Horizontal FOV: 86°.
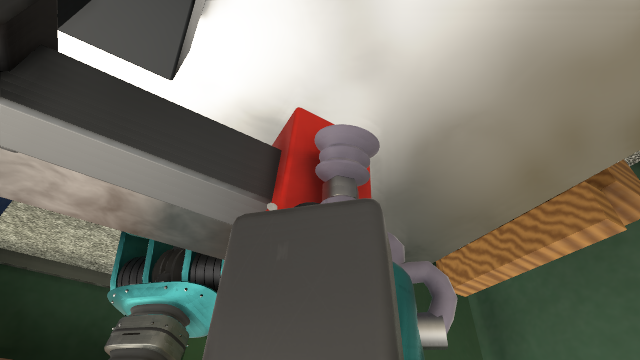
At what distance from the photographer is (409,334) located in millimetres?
78

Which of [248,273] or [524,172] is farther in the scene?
[524,172]

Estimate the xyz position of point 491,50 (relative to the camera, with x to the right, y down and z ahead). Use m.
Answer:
(0.129, -0.098, 0.258)

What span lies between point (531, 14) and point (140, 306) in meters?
0.714

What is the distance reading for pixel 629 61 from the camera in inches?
10.24

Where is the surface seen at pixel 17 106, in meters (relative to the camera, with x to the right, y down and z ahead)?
(-0.089, -0.022, 0.100)

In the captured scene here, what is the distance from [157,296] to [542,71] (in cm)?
66.0

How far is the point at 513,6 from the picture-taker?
0.234m

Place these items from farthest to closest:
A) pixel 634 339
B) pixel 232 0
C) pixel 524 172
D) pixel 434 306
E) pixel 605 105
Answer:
pixel 634 339, pixel 524 172, pixel 605 105, pixel 232 0, pixel 434 306

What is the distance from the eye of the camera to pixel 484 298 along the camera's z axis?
1.910m

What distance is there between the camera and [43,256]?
7.970 ft

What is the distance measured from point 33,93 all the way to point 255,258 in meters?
0.095

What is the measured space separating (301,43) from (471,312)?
198.0 cm

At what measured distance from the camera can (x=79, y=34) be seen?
19.9cm

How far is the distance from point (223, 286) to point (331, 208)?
0.025m

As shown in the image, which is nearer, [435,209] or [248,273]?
[248,273]

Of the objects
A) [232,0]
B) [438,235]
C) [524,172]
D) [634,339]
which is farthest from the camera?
[634,339]

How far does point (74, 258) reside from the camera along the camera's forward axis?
2.432 m

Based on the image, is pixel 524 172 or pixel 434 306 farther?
pixel 524 172

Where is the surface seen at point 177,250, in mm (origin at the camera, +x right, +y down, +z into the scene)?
(-300, 148, 721)

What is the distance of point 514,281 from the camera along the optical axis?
5.879 feet

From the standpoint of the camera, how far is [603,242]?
150.0 centimetres

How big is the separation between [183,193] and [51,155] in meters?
0.043
